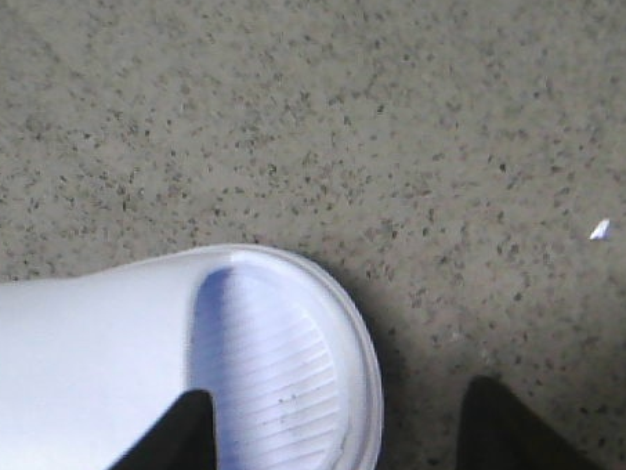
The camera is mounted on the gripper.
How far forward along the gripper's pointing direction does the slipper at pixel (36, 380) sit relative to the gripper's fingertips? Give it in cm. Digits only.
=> 6.7
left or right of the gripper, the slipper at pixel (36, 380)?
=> left
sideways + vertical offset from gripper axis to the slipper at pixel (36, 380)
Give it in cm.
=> 8.3 left, 2.9 down
